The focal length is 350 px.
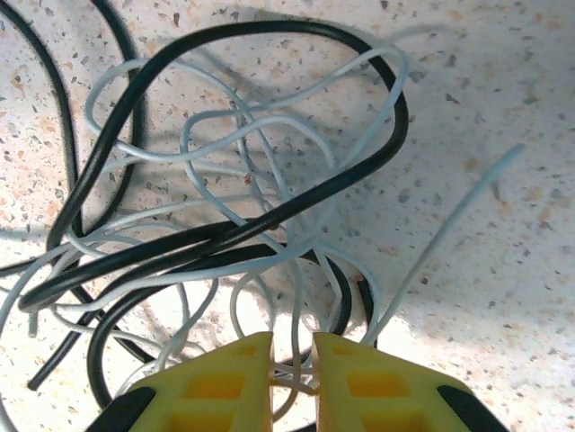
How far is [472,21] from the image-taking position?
0.308 feet

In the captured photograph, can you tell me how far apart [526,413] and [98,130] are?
165 millimetres

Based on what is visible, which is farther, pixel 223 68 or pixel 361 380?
pixel 223 68

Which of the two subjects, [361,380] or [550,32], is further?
[550,32]

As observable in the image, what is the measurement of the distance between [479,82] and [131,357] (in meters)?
0.145

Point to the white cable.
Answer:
(269, 154)

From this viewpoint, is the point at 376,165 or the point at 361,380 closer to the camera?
the point at 361,380

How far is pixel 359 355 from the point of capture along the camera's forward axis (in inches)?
2.98

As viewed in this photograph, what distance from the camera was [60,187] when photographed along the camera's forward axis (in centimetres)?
11.8

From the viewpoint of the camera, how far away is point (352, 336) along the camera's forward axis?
116mm

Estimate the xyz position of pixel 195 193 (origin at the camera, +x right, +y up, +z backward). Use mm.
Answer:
(-30, 9, -113)

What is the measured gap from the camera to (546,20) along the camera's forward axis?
92 mm

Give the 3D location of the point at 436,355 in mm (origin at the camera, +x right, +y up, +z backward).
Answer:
(48, -44, -114)

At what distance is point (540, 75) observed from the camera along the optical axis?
95 millimetres

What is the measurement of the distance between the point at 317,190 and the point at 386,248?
33 mm

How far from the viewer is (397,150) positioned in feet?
0.317

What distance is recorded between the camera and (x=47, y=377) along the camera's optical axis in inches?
5.30

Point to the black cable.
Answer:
[269,216]

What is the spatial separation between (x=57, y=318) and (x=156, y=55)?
3.72 inches
